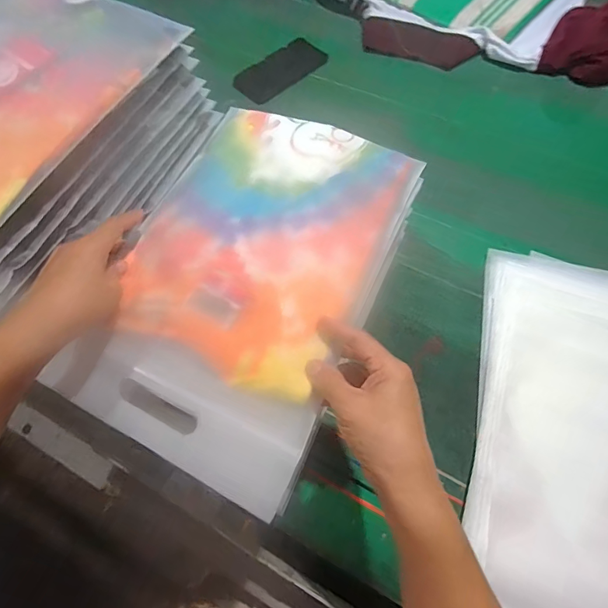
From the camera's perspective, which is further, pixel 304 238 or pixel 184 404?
pixel 304 238

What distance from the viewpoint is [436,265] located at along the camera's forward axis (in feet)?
1.862

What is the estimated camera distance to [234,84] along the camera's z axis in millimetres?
673

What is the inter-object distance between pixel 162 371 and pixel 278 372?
0.100m

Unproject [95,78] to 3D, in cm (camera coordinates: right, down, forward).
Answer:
(-18.4, -19.9, 33.6)

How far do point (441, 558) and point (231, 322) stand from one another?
0.223 meters

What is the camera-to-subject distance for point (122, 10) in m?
0.363

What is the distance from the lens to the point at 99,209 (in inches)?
14.89

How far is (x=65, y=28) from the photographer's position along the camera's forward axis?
352 mm

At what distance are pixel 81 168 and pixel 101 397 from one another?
7.95 inches

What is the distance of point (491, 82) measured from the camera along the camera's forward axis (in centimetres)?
68.0

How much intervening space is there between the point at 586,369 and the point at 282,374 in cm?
36.5

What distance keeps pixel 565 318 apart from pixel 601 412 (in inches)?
4.24

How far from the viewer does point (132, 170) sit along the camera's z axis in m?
0.397

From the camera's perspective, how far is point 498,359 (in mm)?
472

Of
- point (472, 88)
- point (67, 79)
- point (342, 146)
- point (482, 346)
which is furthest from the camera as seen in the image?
point (472, 88)

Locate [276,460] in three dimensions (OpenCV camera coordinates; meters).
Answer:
(-0.022, 0.119, 0.312)

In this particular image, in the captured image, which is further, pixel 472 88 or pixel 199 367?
pixel 472 88

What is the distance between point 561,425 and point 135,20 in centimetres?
59.5

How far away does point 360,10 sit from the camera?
0.735 meters

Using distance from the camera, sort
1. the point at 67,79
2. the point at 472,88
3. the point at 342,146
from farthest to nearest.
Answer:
the point at 472,88, the point at 342,146, the point at 67,79

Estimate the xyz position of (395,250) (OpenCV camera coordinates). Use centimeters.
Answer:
(11.8, -7.0, 52.6)

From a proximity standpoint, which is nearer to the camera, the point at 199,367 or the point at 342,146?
the point at 199,367
